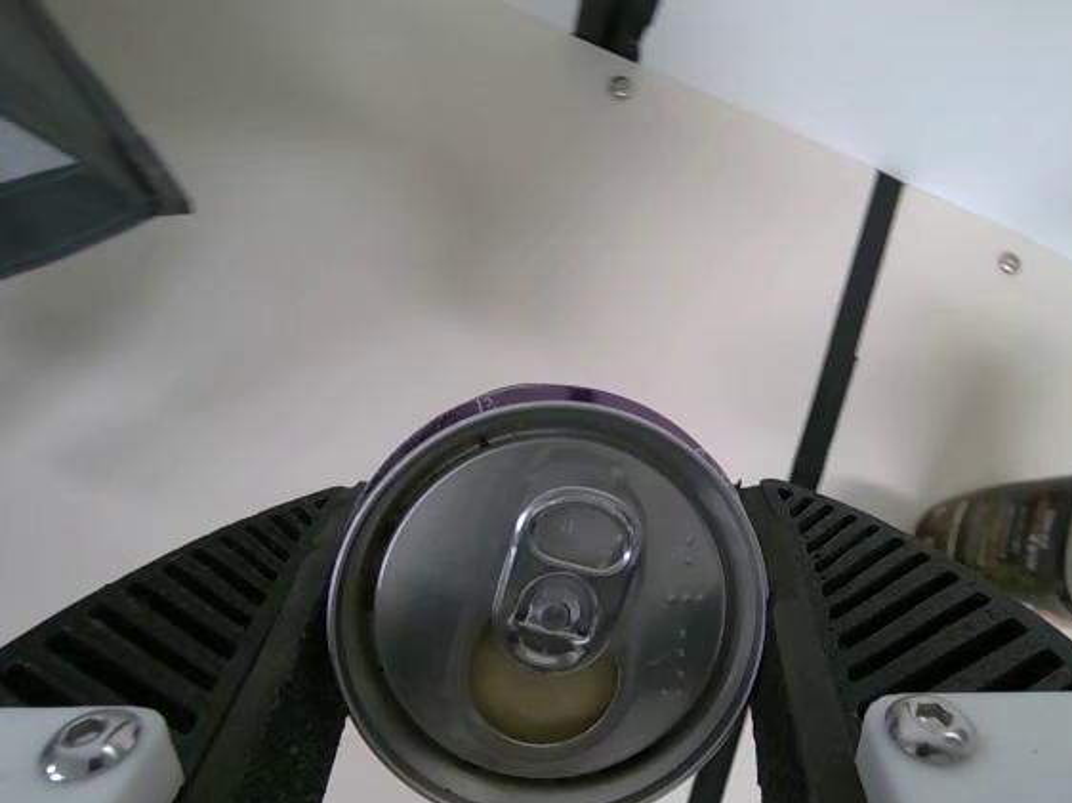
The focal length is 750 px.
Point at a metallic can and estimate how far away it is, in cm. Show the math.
Position in the image: (548, 601)
Edges: (329, 606), (763, 606)
Apparent span = 763 - 329 = 434 px
True span ≈ 5.3 cm
Distance from the camera = focal length · true span / apparent span = 750 · 5.3 / 434 = 9.2 cm
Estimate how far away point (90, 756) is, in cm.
6.1
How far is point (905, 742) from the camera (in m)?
0.063
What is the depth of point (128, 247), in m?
0.366
